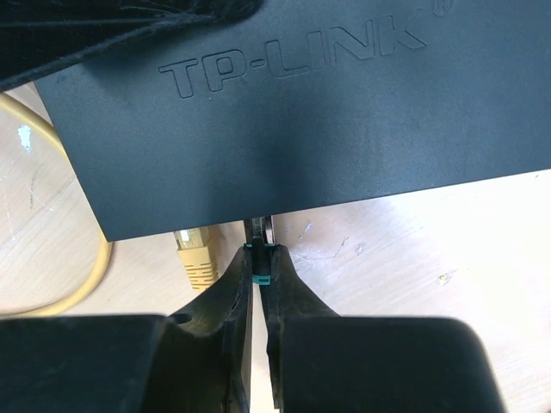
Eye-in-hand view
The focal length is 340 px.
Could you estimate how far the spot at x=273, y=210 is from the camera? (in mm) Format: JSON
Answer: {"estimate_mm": 116}
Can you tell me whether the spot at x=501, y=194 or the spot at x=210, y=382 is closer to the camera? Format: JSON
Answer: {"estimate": "spot at x=210, y=382"}
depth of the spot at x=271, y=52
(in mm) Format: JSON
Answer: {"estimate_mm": 94}
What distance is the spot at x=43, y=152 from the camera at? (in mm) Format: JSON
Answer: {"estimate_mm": 140}
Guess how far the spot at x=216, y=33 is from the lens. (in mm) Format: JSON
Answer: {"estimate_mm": 91}
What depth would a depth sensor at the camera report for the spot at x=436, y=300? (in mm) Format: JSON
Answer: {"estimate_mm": 160}
